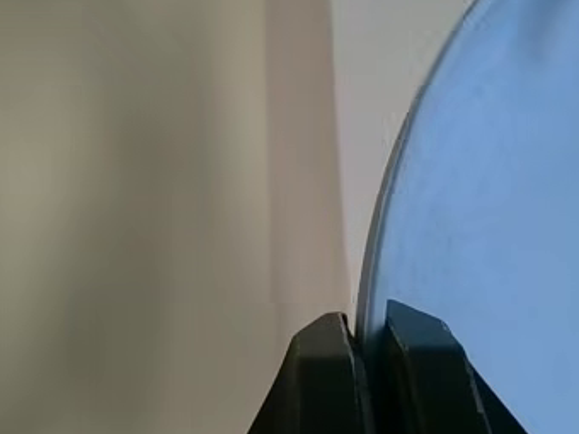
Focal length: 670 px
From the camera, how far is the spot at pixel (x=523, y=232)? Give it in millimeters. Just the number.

121

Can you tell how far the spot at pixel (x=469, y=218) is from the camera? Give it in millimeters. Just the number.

114

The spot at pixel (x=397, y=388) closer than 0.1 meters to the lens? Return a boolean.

true

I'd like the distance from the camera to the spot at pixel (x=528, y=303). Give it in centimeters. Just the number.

11.9

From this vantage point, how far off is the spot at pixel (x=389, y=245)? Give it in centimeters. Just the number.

9.9

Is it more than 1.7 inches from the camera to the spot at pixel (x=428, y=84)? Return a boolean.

true

